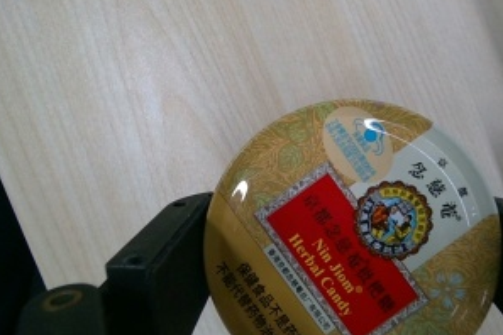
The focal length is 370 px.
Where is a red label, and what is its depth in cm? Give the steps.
Location: (366, 290)
Endpoints: (296, 194), (387, 319)
Size in the image = sqrt((387 - 296)^2 + (319 - 194)^2) = 155 px
Real size: about 3.1 cm
Distance = focal length * real size / size in the image = 370 * 3.1 / 155 = 7.4 cm
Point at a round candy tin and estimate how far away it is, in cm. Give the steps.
Location: (353, 225)
Endpoints: (205, 244), (498, 244)
Size in the image = 498 - 205 = 293 px
Real size: about 5.9 cm
Distance = focal length * real size / size in the image = 370 * 5.9 / 293 = 7.5 cm
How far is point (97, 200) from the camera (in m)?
0.134
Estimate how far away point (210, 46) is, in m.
0.133
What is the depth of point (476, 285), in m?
0.073
